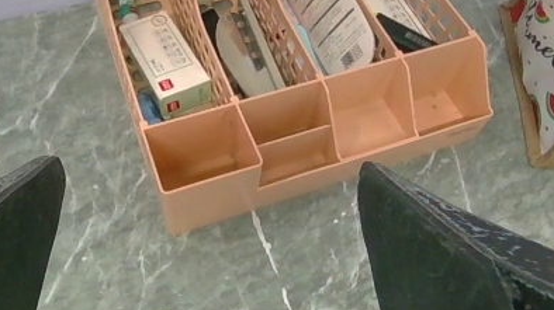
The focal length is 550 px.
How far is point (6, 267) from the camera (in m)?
0.109
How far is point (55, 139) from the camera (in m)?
0.546
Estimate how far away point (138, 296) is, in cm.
46.1
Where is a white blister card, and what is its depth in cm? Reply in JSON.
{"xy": [329, 9], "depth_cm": 57.0}
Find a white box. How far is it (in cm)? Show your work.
Pixel: (163, 54)
Endpoints: (144, 74), (192, 51)
Size in pixels = sqrt((192 - 144)^2 + (74 - 51)^2) = 53 px
Real size: about 5.4 cm
Distance = focal length * real size / size in pixels = 550 * 5.4 / 53 = 56.0 cm
